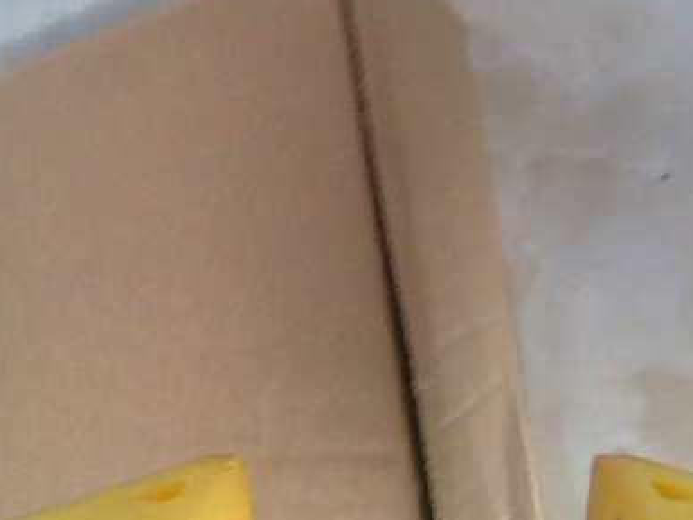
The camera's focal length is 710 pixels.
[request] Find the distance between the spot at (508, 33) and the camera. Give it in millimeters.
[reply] Maybe 152 mm.
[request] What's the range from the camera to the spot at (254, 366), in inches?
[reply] Its depth is about 5.1 in.
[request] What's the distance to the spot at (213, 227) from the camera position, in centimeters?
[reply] That's 13.1 cm.
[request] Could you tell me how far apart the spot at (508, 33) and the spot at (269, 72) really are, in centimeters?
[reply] They're about 6.0 cm apart.
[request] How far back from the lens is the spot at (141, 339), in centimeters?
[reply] The camera is 14.3 cm from the spot at (141, 339).
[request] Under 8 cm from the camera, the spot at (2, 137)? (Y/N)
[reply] N.
